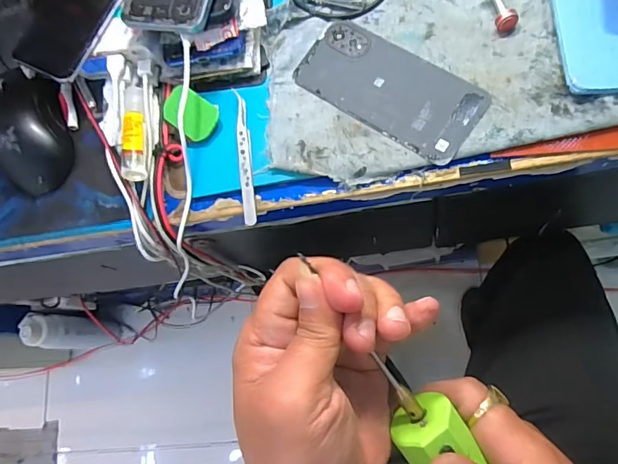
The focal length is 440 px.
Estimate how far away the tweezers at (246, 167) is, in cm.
38.0
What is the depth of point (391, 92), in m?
0.371
